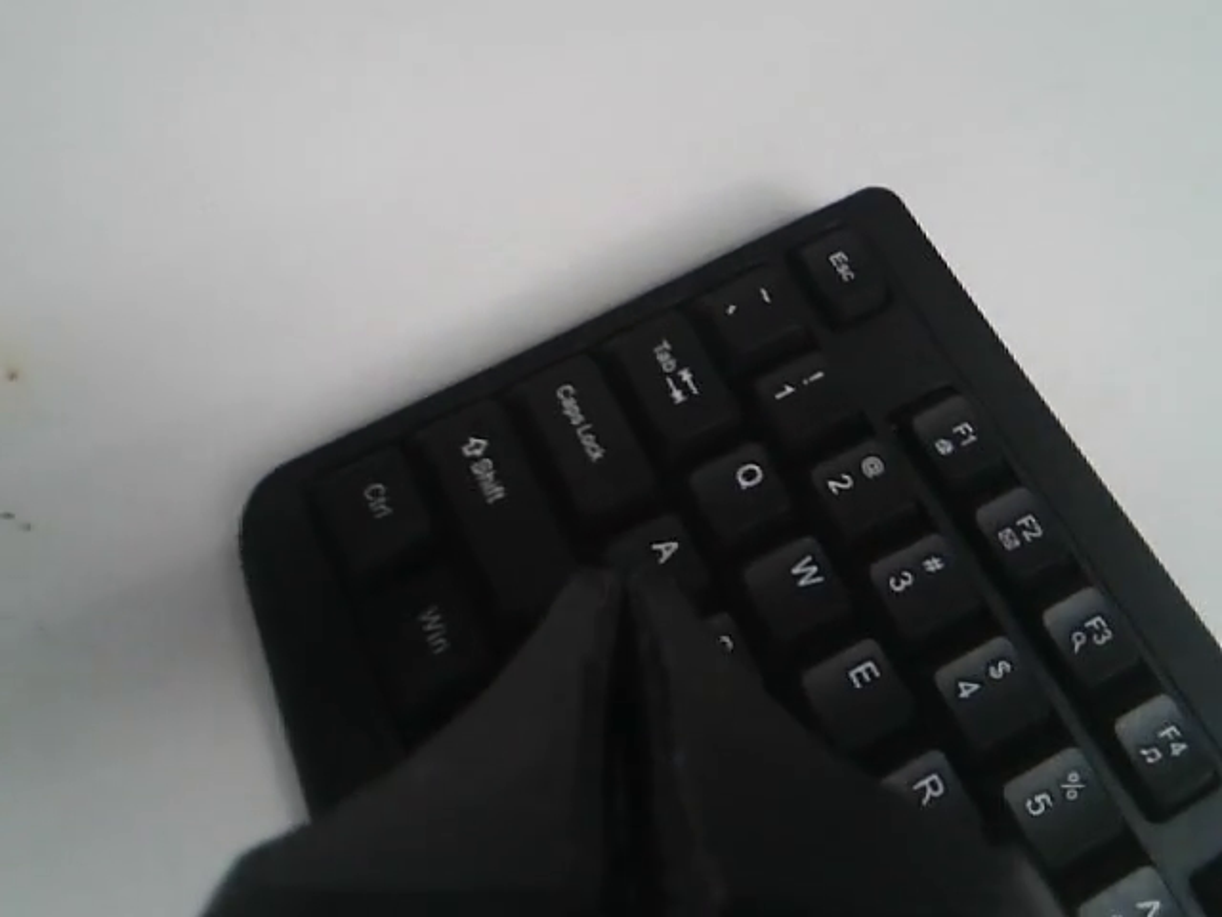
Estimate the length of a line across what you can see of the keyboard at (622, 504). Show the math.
Actual span ≈ 15.1 cm
Opposite edges: (297, 460), (1169, 579)
Span in pixels = √((1169 − 297)² + (579 − 460)²) = 880 px
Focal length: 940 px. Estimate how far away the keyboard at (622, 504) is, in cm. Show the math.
Depth = focal length × actual span / span in pixels = 940 × 15.1 / 880 = 16.1 cm
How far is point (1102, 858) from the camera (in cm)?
14.2
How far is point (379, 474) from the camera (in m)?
0.165
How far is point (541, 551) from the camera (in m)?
0.159
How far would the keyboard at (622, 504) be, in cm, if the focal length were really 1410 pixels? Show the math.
Depth = focal length × actual span / span in pixels = 1410 × 15.1 / 880 = 24.2 cm
